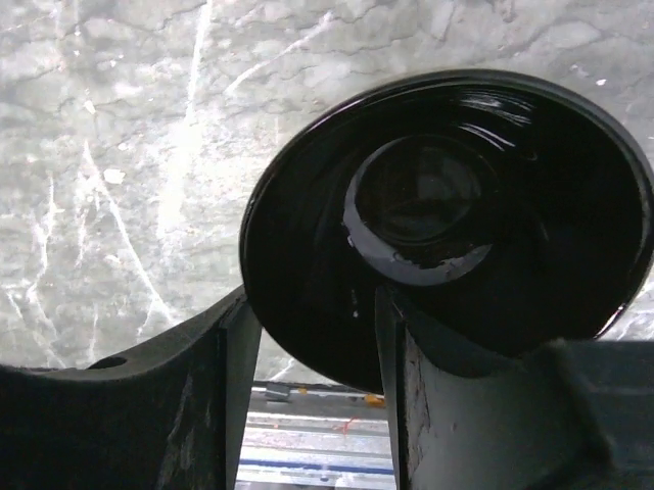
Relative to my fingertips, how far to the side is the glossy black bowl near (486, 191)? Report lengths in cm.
Right: 5.8 centimetres.
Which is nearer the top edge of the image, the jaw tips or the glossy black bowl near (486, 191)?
The glossy black bowl near (486, 191).
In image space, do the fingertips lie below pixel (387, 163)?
Yes.
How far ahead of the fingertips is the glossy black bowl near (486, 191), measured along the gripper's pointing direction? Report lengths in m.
0.024 metres.
